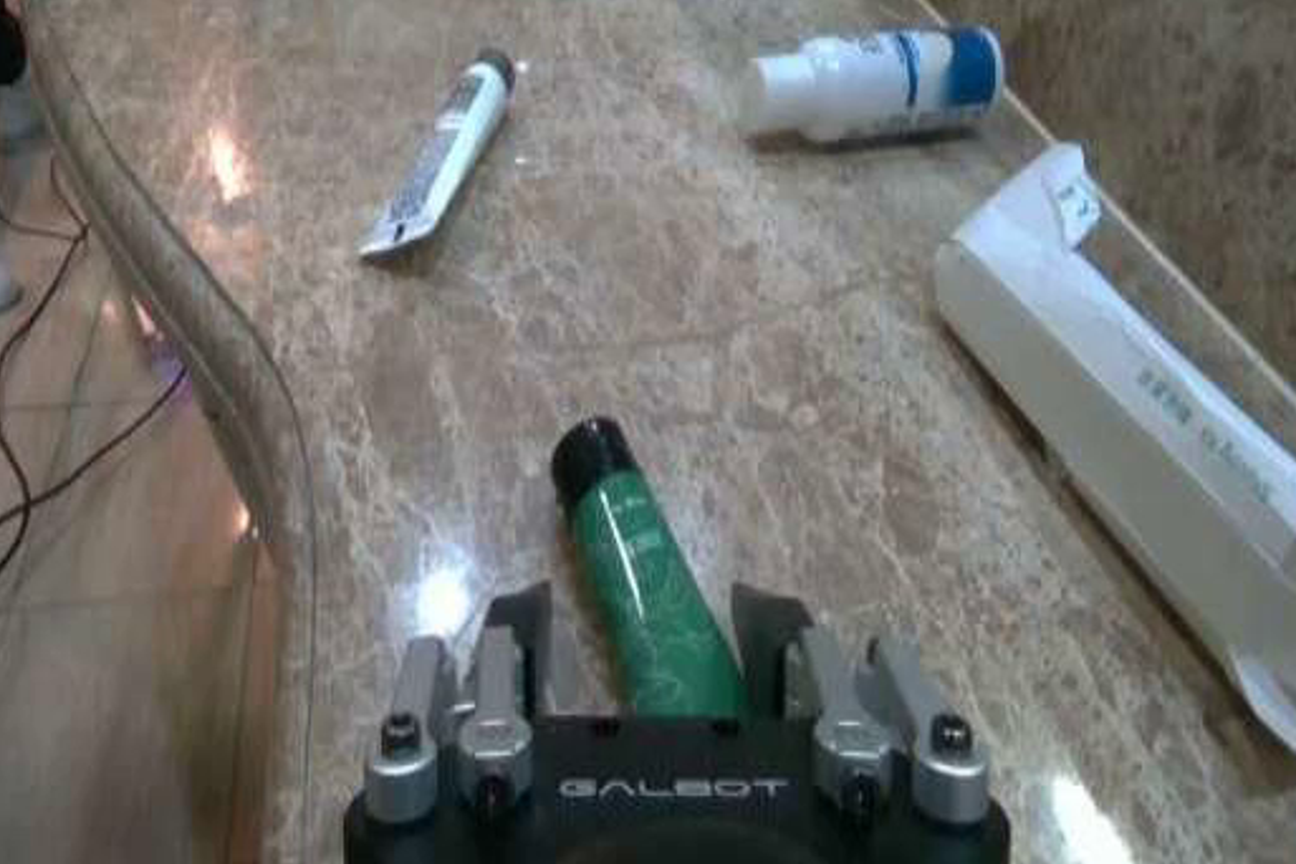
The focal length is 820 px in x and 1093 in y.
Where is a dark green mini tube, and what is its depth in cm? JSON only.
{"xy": [630, 554], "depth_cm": 20.8}
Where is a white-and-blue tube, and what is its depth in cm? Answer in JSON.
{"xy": [875, 79], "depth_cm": 38.9}
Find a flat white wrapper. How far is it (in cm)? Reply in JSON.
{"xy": [1140, 402], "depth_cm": 24.2}
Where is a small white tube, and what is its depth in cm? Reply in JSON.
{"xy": [440, 152], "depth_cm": 32.5}
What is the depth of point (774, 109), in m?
0.38
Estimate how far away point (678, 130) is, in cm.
39.7
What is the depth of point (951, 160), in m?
0.41
